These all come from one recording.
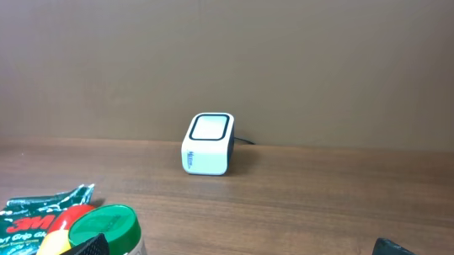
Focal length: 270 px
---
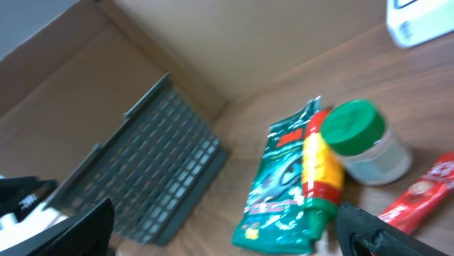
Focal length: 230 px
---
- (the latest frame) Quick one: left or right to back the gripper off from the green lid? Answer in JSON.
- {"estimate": "left"}
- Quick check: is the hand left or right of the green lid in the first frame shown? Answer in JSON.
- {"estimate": "right"}
